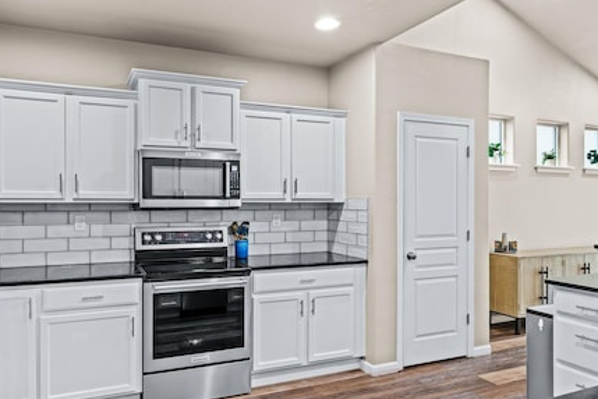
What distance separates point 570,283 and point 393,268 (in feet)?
4.68

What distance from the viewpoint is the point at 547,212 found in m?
5.83

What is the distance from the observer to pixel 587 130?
6460mm

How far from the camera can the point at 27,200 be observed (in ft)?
9.98

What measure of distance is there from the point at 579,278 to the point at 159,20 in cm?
315

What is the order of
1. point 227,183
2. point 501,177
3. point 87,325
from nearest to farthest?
point 87,325 → point 227,183 → point 501,177

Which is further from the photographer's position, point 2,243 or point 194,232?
point 194,232

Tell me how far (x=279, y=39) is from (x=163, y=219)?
66.0 inches

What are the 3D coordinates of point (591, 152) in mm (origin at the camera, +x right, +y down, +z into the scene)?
(3735, -592, 6321)

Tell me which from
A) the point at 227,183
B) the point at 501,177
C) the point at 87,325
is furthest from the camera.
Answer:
the point at 501,177

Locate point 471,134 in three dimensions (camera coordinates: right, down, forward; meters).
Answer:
(1.49, -0.56, 4.23)

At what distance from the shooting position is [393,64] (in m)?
3.88

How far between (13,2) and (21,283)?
5.80 ft

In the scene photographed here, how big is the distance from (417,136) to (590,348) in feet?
6.61

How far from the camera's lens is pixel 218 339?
3.29 m

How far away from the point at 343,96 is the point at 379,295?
174 centimetres

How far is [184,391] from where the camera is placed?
315 centimetres

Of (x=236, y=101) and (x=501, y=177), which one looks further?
(x=501, y=177)

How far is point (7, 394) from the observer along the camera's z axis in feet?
8.87

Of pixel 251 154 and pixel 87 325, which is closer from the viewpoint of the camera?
pixel 87 325

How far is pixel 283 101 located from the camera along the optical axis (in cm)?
424

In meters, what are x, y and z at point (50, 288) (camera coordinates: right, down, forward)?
(-1.52, 0.54, 2.82)

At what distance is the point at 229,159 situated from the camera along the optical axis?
359cm
